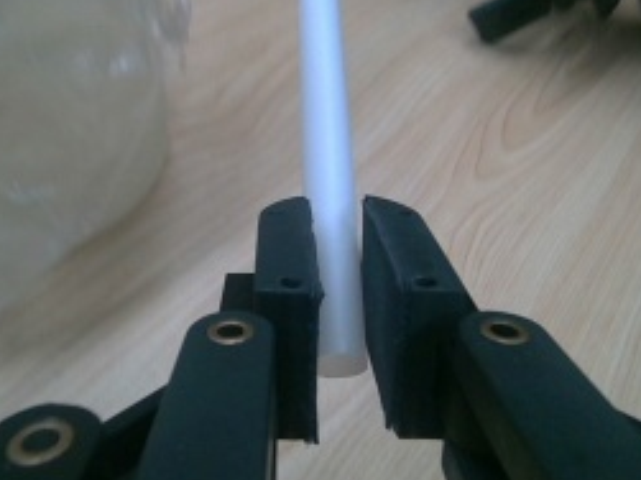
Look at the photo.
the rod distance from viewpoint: 13.3 centimetres
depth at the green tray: Green tray not found
